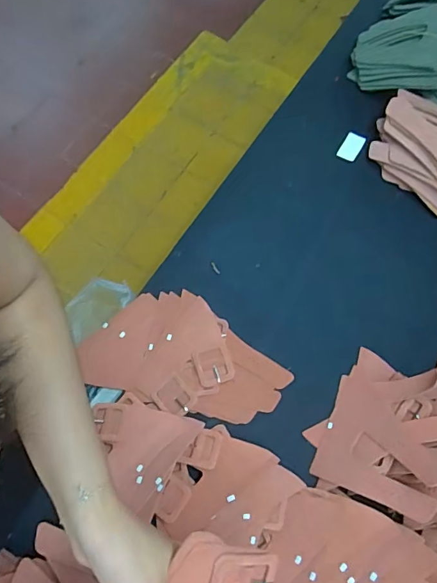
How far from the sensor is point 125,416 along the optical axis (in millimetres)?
555

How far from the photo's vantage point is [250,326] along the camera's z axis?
653mm

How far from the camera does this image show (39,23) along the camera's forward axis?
70.74 inches

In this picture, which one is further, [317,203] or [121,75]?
[121,75]

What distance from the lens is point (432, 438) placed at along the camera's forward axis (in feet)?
1.606

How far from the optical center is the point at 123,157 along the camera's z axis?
161.8 centimetres

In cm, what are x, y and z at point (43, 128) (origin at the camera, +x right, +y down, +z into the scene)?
(-66.0, -61.6, 171.4)

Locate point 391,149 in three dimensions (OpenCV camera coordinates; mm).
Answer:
(271, -222, 695)

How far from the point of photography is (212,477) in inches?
21.05

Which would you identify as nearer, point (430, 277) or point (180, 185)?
point (430, 277)

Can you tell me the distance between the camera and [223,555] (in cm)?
32.6

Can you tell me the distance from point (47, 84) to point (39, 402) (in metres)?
1.739

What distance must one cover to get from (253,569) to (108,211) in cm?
138.7

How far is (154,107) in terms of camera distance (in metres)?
1.690

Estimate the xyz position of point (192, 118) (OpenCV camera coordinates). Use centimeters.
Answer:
(-9.4, -63.8, 165.6)

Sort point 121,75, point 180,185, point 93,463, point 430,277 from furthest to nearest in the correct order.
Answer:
point 121,75 → point 180,185 → point 430,277 → point 93,463

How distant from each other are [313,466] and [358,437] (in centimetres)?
6.9

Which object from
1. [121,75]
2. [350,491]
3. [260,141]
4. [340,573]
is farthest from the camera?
[121,75]

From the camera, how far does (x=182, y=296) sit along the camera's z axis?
63.7 cm

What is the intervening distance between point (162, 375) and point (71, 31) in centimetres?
172.8

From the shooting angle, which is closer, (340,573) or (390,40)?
(340,573)

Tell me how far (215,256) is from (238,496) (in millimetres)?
327

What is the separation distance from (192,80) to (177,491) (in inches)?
61.86
